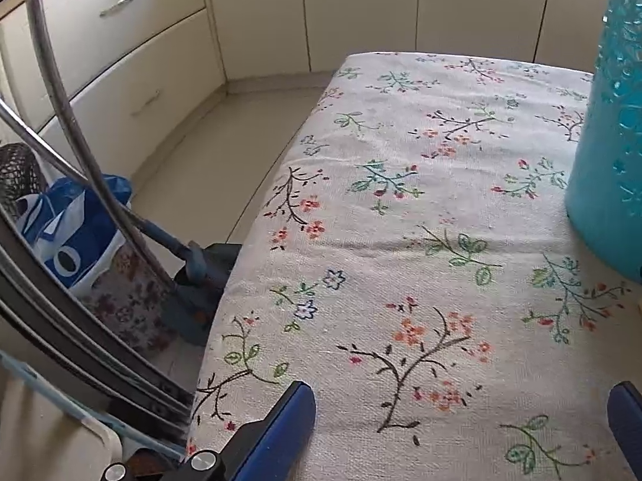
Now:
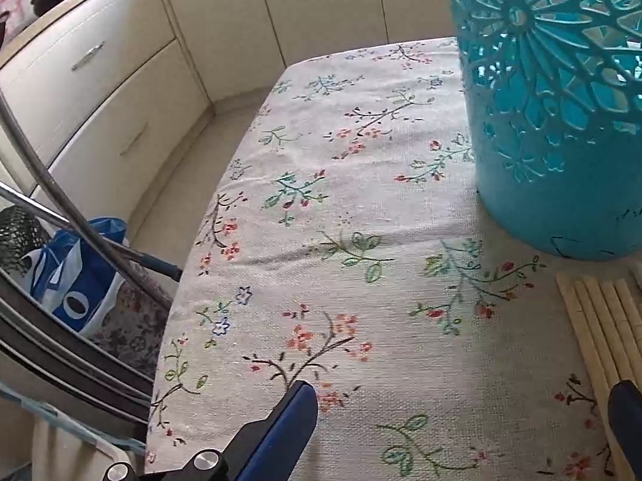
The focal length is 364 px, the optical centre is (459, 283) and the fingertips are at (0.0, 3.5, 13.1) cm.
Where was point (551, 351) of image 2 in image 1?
[641, 365]
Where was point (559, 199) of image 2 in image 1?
out of view
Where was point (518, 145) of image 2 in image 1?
out of view
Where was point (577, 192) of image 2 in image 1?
out of view
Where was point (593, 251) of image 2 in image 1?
out of view
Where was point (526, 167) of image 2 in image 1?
out of view
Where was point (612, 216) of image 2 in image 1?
out of view
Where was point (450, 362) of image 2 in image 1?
[562, 367]
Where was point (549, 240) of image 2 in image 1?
[638, 269]
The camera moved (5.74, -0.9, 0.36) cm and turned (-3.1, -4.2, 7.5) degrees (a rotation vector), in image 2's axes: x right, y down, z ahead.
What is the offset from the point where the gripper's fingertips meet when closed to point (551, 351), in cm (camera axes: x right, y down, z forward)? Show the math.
In image 1: (641, 365)
Lens distortion: too large to triangulate
Depth by eye ~ 13.1 cm
Right of the camera ~ 3.5 cm
Down from the camera ~ 2.6 cm
From the fingertips = (right, down, depth) - fingertips = (3.5, 2.6, 13.1) - (0.0, 3.5, 13.1) = (3.5, -0.9, 0.0) cm
Would the fingertips close on that exact spot? maybe
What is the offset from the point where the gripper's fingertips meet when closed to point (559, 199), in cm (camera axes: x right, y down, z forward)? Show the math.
In image 1: out of view, so can't triangulate
Depth by eye ~ 12.6 cm
Right of the camera ~ 3.6 cm
Down from the camera ~ -3.0 cm
From the fingertips = (right, down, depth) - fingertips = (3.6, -3.0, 12.6) - (0.0, 3.5, 13.1) = (3.6, -6.5, -0.5) cm
Would the fingertips close on that exact spot? no
